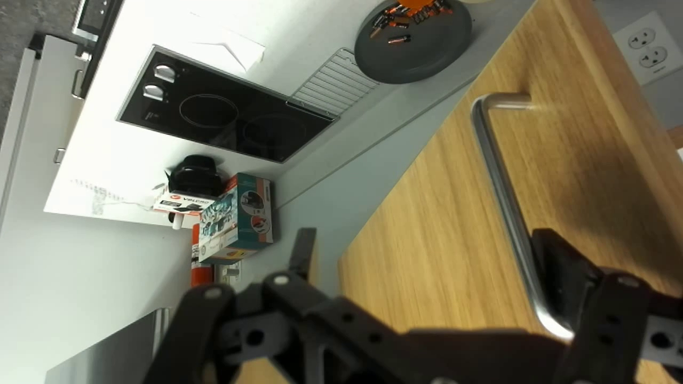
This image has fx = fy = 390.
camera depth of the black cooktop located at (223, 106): 99.9 centimetres
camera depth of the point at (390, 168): 102.7 centimetres
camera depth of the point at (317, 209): 123.4 centimetres
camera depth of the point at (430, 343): 9.3 centimetres
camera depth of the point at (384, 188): 103.8 centimetres
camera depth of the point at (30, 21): 171.5 centimetres
